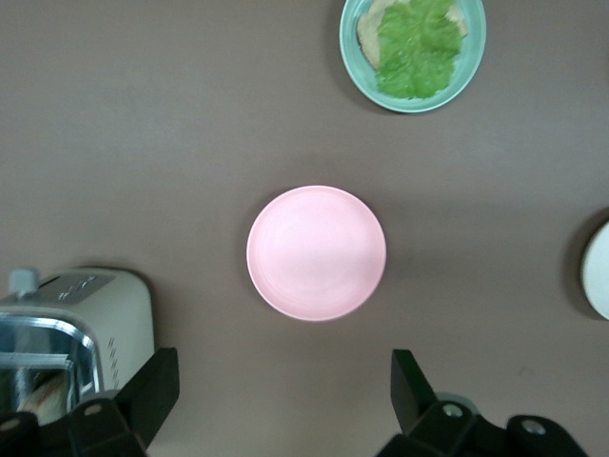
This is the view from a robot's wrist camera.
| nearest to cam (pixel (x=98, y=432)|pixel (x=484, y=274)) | pixel (x=98, y=432) |
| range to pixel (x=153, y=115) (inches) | 19.9 |
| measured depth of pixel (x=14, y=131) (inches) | 19.5 |
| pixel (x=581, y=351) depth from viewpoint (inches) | 24.7 |
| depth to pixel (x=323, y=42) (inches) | 19.8 |
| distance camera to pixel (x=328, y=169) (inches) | 21.2 |
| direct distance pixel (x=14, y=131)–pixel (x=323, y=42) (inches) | 17.2 |
